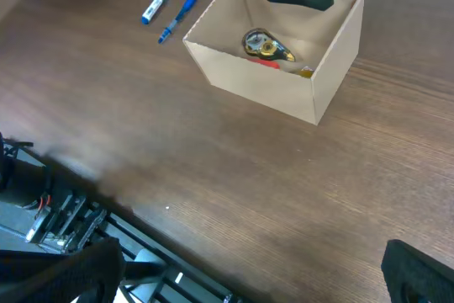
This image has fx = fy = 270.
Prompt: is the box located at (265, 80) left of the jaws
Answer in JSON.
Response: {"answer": false}

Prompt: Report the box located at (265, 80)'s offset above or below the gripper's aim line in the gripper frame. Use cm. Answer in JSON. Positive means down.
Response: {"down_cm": -1.0}

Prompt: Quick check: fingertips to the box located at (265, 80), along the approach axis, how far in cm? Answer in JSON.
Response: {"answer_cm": 27.1}

